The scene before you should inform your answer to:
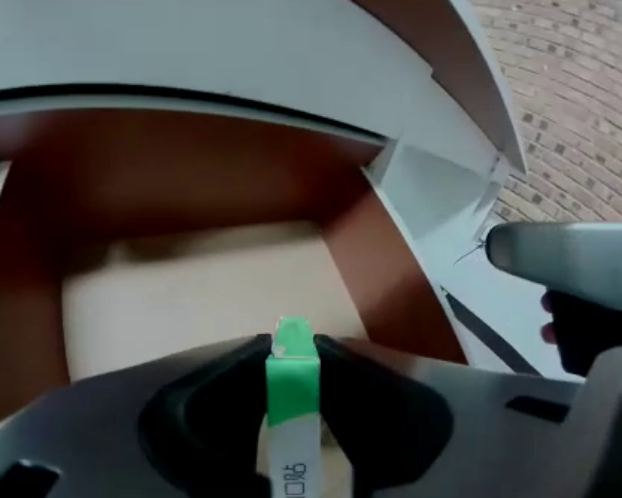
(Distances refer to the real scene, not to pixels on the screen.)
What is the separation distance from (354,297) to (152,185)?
229mm

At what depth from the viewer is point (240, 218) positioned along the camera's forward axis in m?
0.22

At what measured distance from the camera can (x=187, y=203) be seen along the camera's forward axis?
0.17 m

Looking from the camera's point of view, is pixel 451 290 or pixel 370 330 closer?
pixel 370 330

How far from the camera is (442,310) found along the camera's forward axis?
0.18m

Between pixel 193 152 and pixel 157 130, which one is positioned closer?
pixel 157 130

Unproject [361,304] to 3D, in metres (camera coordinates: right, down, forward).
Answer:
(0.057, 0.064, 0.254)

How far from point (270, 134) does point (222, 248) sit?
128mm

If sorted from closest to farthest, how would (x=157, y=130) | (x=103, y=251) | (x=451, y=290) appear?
(x=157, y=130)
(x=103, y=251)
(x=451, y=290)

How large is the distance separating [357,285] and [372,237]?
5.9 centimetres

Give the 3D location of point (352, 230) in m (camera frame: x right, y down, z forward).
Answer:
(0.047, -0.020, 0.251)

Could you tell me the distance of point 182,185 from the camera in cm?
15.1

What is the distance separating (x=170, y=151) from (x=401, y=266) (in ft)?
0.69

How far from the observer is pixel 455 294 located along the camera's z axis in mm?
1050

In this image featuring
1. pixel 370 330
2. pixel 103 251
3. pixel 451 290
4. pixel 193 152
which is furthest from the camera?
pixel 451 290

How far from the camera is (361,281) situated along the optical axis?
25.0 cm

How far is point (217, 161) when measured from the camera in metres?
0.14

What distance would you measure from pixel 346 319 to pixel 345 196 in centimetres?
13.8

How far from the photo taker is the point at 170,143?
0.12 meters

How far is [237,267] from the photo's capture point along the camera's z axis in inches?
8.66

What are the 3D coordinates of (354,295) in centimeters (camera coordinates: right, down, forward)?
(5.0, 5.5, 26.1)

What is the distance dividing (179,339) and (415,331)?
20.9 cm

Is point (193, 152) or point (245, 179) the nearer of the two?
point (193, 152)
